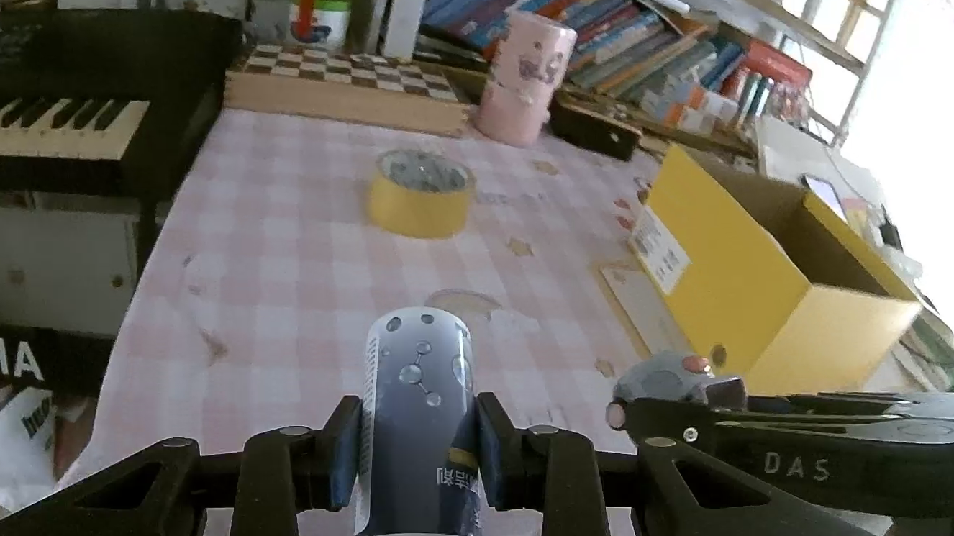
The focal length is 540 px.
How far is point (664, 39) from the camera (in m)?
0.82
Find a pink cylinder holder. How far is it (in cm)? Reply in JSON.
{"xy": [530, 61], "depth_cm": 60.9}
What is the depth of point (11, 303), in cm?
93.8
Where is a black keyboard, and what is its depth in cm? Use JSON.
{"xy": [95, 103], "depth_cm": 48.4}
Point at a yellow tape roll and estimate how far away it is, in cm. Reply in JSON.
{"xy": [419, 191], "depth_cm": 43.0}
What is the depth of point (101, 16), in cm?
60.2
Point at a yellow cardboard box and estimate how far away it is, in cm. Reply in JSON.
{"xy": [762, 275], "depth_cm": 34.8}
